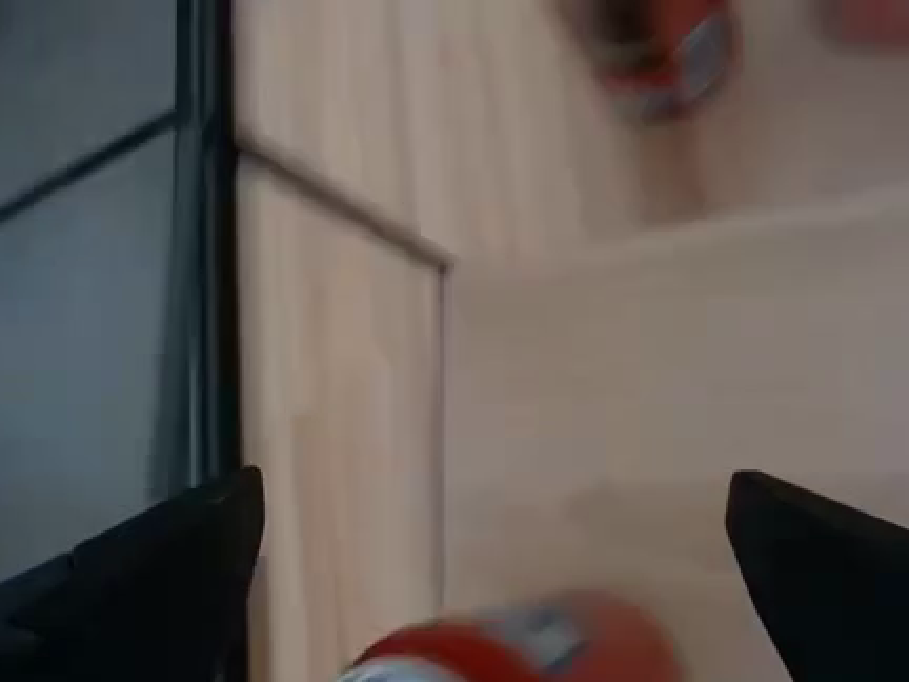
Making a collage where they overlap and the real depth order is kept, which of the red can located at (x=659, y=43) or the orange can located at (x=537, y=680) goes in front?
Answer: the orange can
If this photo were flipped left to right, which half would the red can located at (x=659, y=43) appear in, right or left?
Answer: left
Would an on-camera flash light the orange can located at (x=537, y=680) less strongly than the red can located at (x=659, y=43)?
Answer: no
In pixel coordinates with the origin at the top-left and y increasing downward, which has the smaller y value: the red can located at (x=659, y=43) or the orange can located at (x=537, y=680)?
Answer: the red can
